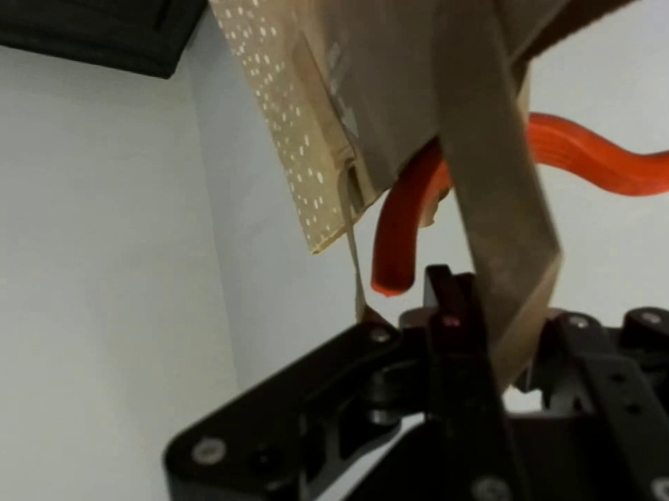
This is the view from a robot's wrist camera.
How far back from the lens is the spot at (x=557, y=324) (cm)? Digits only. 12
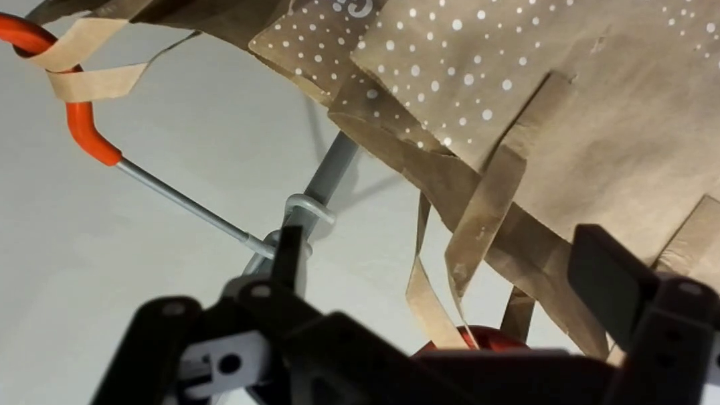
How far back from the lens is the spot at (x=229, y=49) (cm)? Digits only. 74
